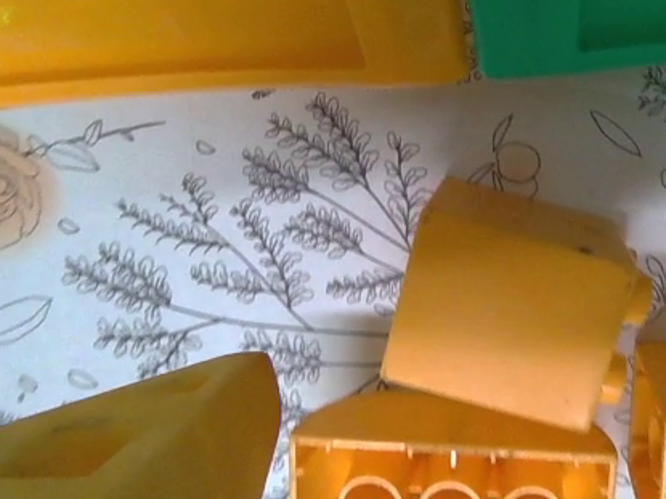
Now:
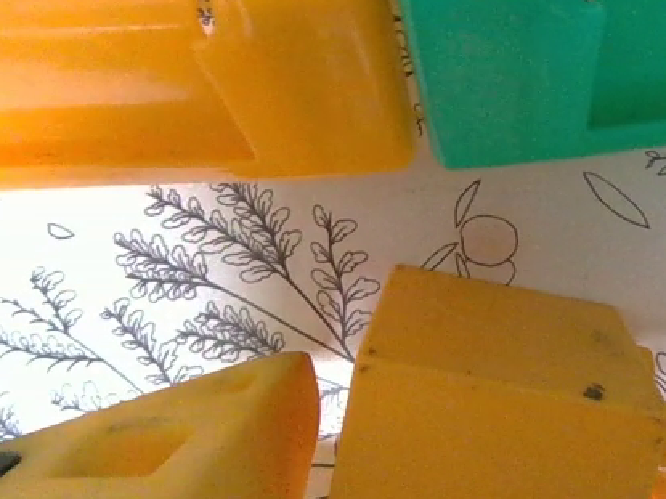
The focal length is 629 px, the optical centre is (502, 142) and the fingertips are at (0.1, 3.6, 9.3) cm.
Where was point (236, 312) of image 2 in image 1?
[328, 212]
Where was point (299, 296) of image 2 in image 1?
[375, 201]
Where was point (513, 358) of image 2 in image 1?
[531, 228]
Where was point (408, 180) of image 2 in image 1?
[458, 113]
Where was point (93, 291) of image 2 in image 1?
[226, 193]
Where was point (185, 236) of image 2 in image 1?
[293, 153]
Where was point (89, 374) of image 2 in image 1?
[219, 256]
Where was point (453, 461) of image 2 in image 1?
[483, 290]
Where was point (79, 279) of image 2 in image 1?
[216, 184]
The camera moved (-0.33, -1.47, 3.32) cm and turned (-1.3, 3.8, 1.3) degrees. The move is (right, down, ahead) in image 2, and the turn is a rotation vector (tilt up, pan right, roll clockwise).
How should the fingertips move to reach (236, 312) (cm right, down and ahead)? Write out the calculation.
Match in image 1: (328, 212)
Lens distortion: small
Corrected for the turn = (328, 212) rotated by (1.3, -3.8, -1.3) degrees = (284, 203)
Shift in y = 203 - 312 = -109 px
Pixels from centre = 203 - 142 = 61 px
Depth = (focal length * move down - pixels from centre * move ahead) / shift = (629 * (-1.47) - 61 * 3.32) / (-109) = (-924.63 - 202.52) / (-109) = -1127.15 / (-109) = 10.3 cm
Right of the camera = (x - centre x) * depth / focal length = (236 - 502) * 10.3 / 629 = -4.4 cm
Down from the camera = (y - centre y) * depth / focal length = (312 - 142) * 10.3 / 629 = 2.8 cm
Offset = (right, down, depth) - fingertips = (-4.4, 2.8, 10.3) - (0.1, 3.6, 9.3) = (-4.5, -0.8, 1.0) cm
Would closing now pinch that exact spot? maybe
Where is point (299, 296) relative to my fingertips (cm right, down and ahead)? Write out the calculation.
Match in image 1: (375, 201)
Lens distortion: small
Corrected for the turn = (375, 201) rotated by (1.3, -3.8, -1.3) degrees = (332, 191)
Shift in y = 191 - 296 = -105 px
Pixels from centre = 191 - 142 = 49 px
Depth = (focal length * move down - pixels from centre * move ahead) / shift = (629 * (-1.47) - 49 * 3.32) / (-105) = (-924.63 - 162.68) / (-105) = -1087.31 / (-105) = 10.4 cm
Right of the camera = (x - centre x) * depth / focal length = (299 - 502) * 10.4 / 629 = -3.4 cm
Down from the camera = (y - centre y) * depth / focal length = (296 - 142) * 10.4 / 629 = 2.5 cm
Offset = (right, down, depth) - fingertips = (-3.4, 2.5, 10.4) - (0.1, 3.6, 9.3) = (-3.5, -1.1, 1.1) cm
Would closing now pinch that exact spot? maybe
